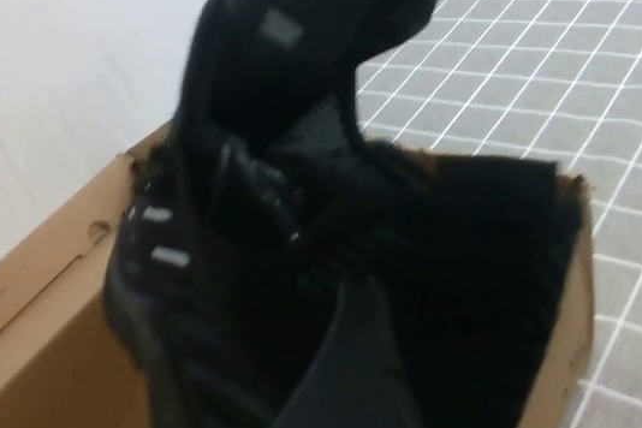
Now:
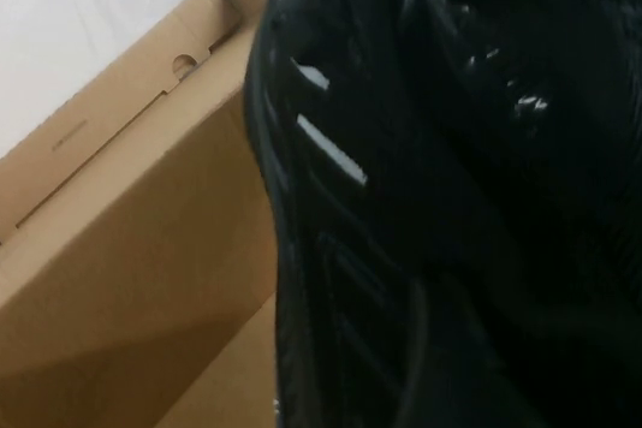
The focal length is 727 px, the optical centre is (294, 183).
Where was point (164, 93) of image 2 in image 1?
[79, 256]
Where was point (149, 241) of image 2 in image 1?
[66, 390]
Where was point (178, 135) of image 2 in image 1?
[92, 294]
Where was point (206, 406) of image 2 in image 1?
out of view
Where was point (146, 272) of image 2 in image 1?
[63, 420]
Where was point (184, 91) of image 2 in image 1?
[99, 255]
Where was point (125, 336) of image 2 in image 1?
out of view
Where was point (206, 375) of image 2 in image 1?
out of view
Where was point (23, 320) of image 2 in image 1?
out of view
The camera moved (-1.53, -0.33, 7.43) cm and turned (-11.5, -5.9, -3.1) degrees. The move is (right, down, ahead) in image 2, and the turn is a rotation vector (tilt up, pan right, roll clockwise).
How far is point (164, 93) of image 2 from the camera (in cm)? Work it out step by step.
Same point in image 1: (79, 256)
Lens distortion: small
Without the rotation = (79, 256) rotated by (11.5, 5.9, 3.1) degrees = (159, 100)
Shift in y = 100 - 93 = 7 px, too small to triangulate
Depth: about 54.3 cm
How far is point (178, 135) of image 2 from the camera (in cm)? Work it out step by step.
Same point in image 1: (92, 294)
Lens distortion: small
Without the rotation = (92, 294) rotated by (11.5, 5.9, 3.1) degrees = (171, 138)
Shift in x = 171 - 178 = -7 px, too small to triangulate
Depth: about 35.2 cm
